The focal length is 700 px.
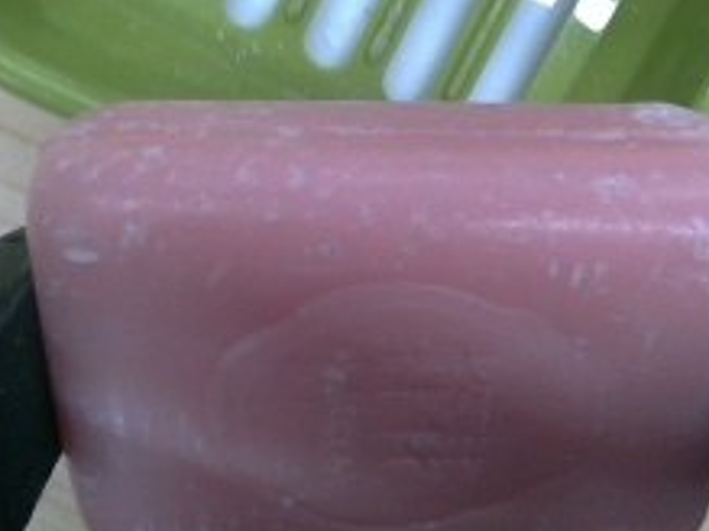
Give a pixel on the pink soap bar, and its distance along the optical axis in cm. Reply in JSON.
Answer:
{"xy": [409, 328], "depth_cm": 6.8}

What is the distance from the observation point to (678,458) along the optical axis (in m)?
0.078

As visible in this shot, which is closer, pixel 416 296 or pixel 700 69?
pixel 416 296

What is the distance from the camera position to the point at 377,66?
13.9cm

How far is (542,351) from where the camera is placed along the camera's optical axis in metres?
0.070

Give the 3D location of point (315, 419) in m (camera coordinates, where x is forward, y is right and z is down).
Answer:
(0.074, -0.004, 0.016)

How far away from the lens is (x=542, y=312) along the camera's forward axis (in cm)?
6.8

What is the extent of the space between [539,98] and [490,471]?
0.089 metres

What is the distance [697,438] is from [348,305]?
0.041 m

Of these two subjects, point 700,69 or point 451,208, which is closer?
point 451,208

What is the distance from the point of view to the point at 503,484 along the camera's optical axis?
0.078 meters

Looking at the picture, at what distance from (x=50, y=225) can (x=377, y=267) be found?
3.1 centimetres

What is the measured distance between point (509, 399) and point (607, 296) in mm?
14

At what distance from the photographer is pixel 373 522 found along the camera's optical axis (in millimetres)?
80

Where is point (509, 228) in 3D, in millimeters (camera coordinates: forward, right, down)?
(64, 14, -3)

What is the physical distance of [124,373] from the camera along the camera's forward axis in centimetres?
7.2

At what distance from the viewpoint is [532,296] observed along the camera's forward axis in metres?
0.067
